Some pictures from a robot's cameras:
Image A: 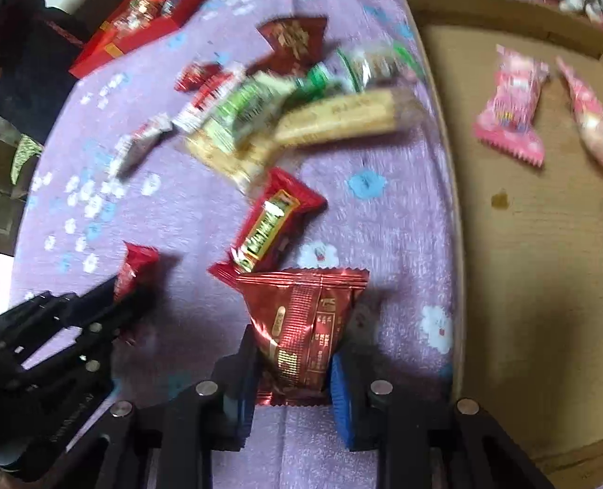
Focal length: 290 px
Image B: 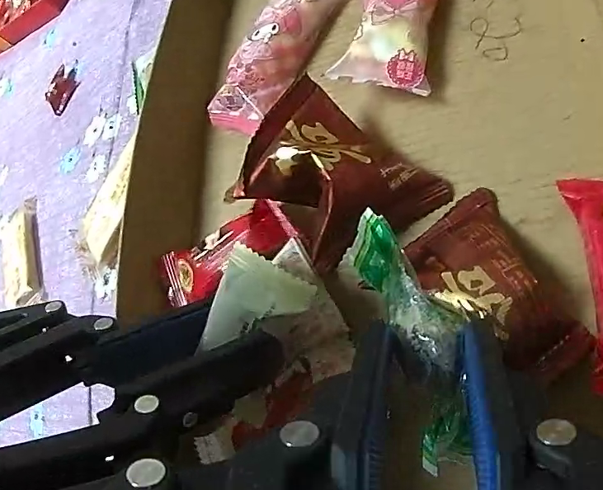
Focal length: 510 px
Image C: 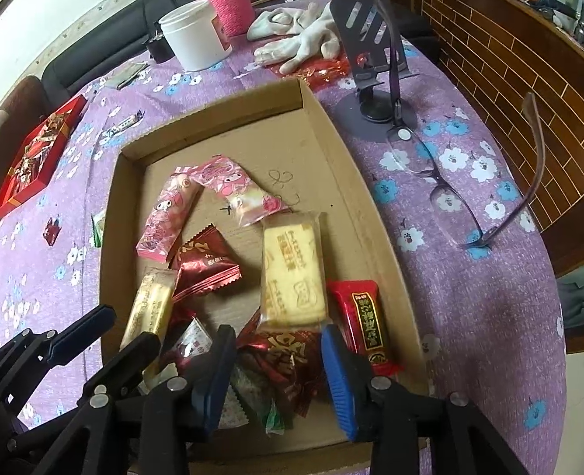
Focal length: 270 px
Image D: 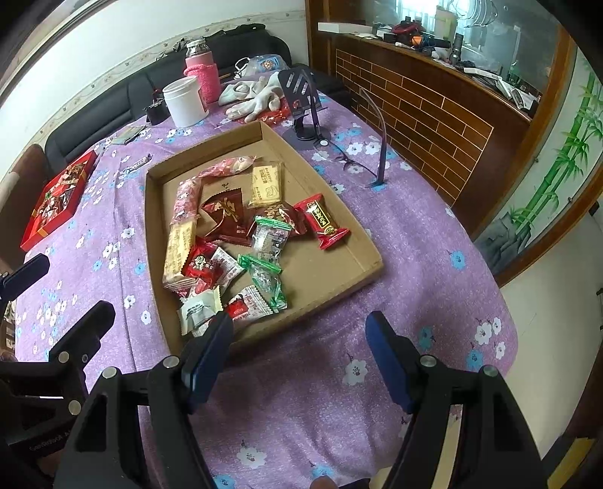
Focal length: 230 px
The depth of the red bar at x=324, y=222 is 23.6 cm.
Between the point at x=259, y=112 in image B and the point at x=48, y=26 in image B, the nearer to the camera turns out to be the point at x=259, y=112 in image B.
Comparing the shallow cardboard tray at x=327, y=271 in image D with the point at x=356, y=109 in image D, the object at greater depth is the point at x=356, y=109 in image D.
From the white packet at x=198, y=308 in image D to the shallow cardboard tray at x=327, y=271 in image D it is 13.2 cm.
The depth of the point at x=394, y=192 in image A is 14.1 cm.
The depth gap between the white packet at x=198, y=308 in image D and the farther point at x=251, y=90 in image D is 22.2 cm.
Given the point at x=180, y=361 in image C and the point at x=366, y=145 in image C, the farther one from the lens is the point at x=366, y=145 in image C.
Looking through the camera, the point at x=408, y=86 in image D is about 65.6 cm away.
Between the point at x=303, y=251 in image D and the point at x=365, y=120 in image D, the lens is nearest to the point at x=303, y=251 in image D.
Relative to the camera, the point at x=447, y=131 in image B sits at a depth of 17.8 cm.
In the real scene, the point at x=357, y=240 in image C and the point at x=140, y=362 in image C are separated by 16.1 cm, point to point.
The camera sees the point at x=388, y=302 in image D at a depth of 21.2 cm.
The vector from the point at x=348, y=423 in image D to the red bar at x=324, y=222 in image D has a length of 19.6 cm.
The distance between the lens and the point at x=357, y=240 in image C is 19.0 cm.
